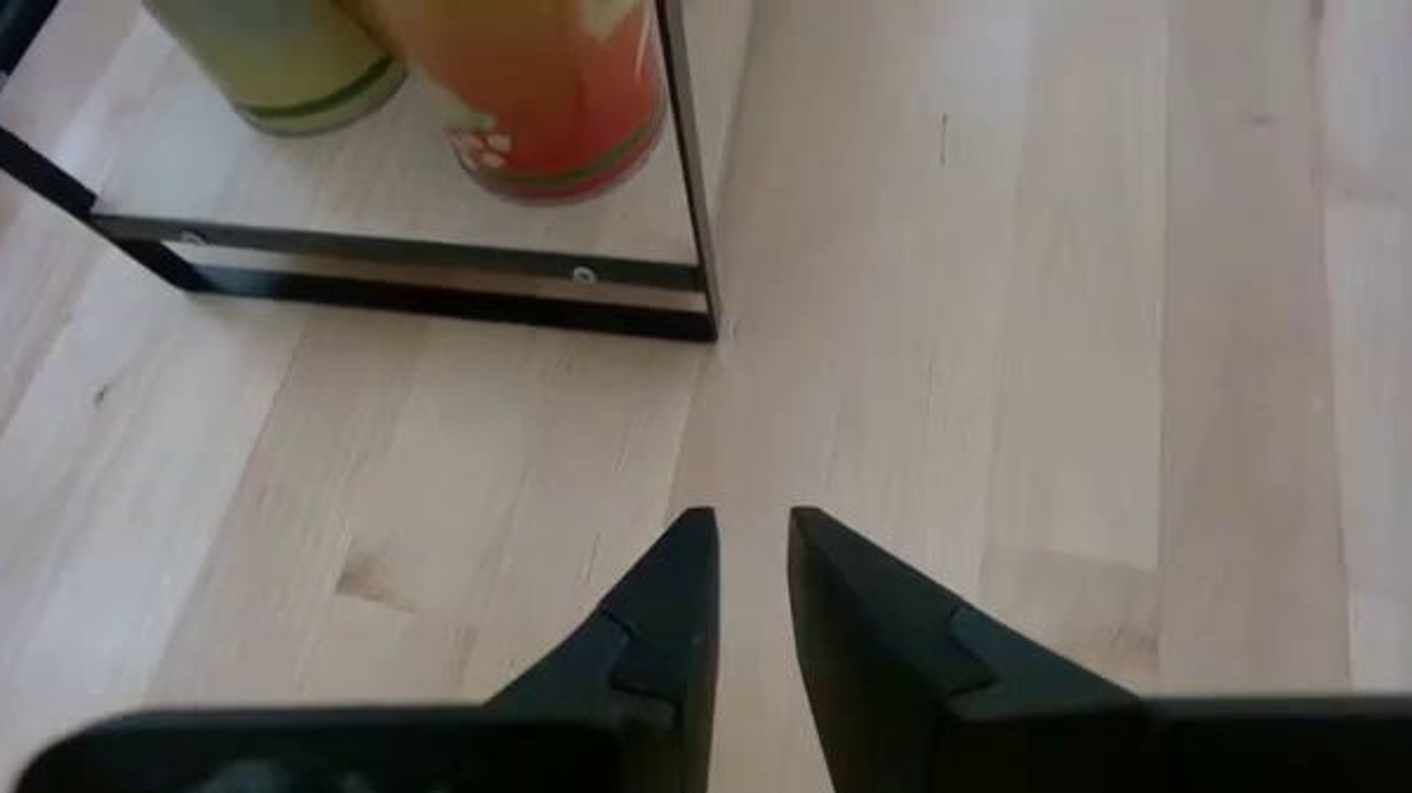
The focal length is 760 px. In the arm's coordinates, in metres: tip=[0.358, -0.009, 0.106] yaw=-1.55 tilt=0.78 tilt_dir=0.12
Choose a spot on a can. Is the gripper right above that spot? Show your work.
Can: pixel (297, 62)
Going straight down, the gripper lands at: (764, 650)
Offset right in the picture: about -0.127 m
Offset up in the picture: about 0.154 m
Picture right, in the arm's axes = (cos(yaw), sin(yaw)) = (cos(-1.55), sin(-1.55)) = (0.021, -1.000)
Picture up, in the arm's axes = (-sin(yaw), cos(yaw)) = (1.000, 0.021)
Move = offset right * picture right + offset up * picture up = -0.127 * (0.021, -1.000) + 0.154 * (1.000, 0.021) = (0.151, 0.130) m
Goal = tip + move = (0.358, -0.009) + (0.151, 0.130) = (0.509, 0.121) m
Length of the move = sqrt(0.151^2 + 0.130^2) = 0.199 m
Lined up (within 0.02 m)? 0.199 >= 0.02, so no
